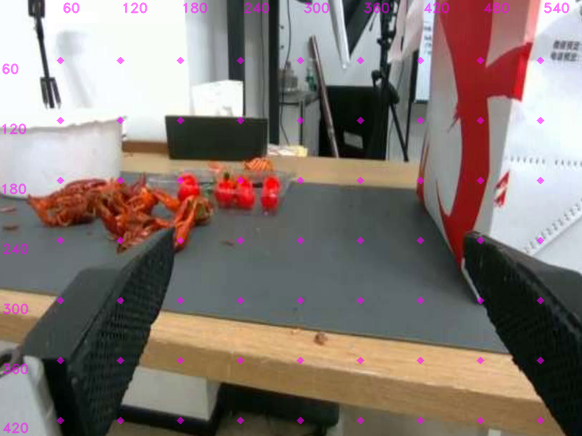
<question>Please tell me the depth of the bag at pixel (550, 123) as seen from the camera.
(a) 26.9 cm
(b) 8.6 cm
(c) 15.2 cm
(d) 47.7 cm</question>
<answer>(a)</answer>
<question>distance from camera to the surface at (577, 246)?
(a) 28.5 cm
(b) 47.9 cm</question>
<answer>(a)</answer>
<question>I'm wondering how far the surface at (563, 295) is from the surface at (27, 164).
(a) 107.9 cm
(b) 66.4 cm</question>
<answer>(b)</answer>
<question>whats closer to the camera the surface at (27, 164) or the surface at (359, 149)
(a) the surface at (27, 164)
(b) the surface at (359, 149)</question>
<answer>(a)</answer>
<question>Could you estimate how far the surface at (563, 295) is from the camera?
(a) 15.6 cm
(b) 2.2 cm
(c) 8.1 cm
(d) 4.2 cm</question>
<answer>(c)</answer>
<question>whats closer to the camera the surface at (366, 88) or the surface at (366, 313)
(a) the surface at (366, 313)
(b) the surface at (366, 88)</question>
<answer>(a)</answer>
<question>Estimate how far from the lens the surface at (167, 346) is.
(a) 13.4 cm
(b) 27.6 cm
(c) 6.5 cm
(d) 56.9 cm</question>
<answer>(b)</answer>
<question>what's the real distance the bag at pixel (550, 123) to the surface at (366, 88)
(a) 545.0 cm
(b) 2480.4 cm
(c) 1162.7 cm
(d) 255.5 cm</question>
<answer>(d)</answer>
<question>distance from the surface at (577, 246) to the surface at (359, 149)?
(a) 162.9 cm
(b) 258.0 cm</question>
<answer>(b)</answer>
